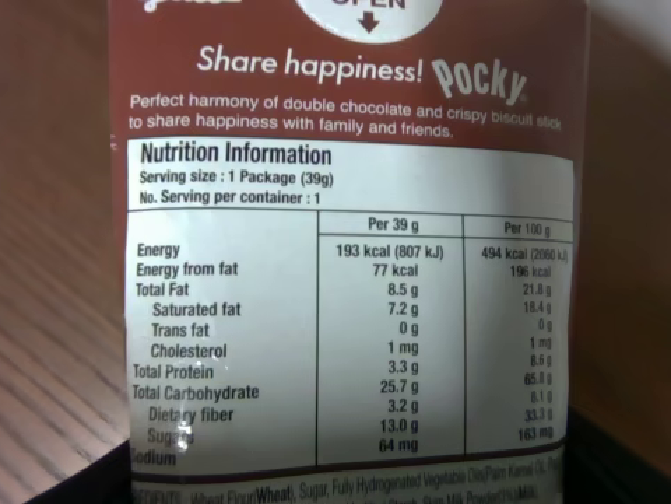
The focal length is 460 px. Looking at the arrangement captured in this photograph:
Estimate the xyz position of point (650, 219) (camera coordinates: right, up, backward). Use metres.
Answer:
(0.138, 0.014, -0.187)

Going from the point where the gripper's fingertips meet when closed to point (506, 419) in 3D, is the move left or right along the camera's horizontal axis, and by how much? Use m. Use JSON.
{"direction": "right", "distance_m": 0.020}

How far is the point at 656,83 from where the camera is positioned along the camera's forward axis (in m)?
0.194

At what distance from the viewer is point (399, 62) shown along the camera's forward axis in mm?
71

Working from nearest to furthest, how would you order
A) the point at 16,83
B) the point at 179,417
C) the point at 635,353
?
the point at 179,417
the point at 635,353
the point at 16,83

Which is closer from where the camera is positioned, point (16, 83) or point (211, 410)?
point (211, 410)

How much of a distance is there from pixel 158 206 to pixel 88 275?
14.9cm

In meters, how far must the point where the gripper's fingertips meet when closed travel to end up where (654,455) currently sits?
0.156

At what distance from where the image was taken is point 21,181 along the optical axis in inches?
7.92

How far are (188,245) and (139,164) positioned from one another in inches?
0.57

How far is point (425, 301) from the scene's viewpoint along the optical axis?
2.75 inches

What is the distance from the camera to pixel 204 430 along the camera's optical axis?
6.6cm

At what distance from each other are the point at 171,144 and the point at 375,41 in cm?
3.5

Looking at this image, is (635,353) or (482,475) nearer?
(482,475)

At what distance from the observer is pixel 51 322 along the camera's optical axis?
193 mm

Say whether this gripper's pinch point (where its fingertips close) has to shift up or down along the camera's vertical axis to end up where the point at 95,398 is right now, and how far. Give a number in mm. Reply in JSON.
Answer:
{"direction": "down", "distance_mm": 25}

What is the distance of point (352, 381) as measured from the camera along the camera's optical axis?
68mm

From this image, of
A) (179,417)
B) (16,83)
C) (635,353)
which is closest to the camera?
(179,417)

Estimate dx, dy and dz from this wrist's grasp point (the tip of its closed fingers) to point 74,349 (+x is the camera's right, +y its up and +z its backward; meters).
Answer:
(-0.112, -0.005, -0.097)

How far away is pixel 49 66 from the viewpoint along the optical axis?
207mm

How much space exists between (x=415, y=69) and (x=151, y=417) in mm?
66

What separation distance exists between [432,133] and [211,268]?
0.130ft

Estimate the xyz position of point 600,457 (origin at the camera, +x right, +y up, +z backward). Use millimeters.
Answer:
(40, -31, -65)

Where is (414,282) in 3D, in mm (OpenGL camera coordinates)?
(12, -5, -70)

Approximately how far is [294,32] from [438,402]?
61 millimetres

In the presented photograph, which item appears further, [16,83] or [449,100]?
[16,83]

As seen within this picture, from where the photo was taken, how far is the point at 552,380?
0.239 feet
